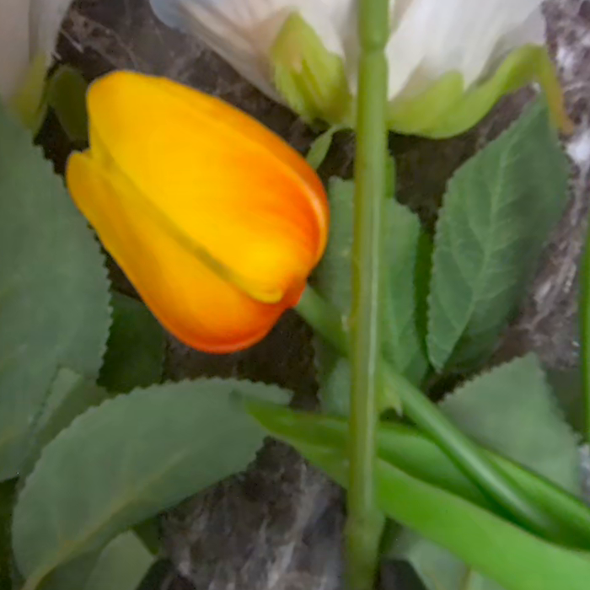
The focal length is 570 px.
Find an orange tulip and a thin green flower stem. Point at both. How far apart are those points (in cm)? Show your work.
Orange tulip: at (201, 198), depth ~ 8.1 cm
Thin green flower stem: at (376, 65), depth ~ 8.5 cm
Offset across the image ~ 3.2 cm
Depth offset = 8.5 - 8.1 = 0.4 cm
Distance = sqrt(offset across the image**2 + depth offset**2) = sqrt(3.2**2 + 0.4**2) = 3.2 cm
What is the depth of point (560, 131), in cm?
12.9
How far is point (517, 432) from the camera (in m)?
0.105
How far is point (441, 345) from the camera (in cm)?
11.0
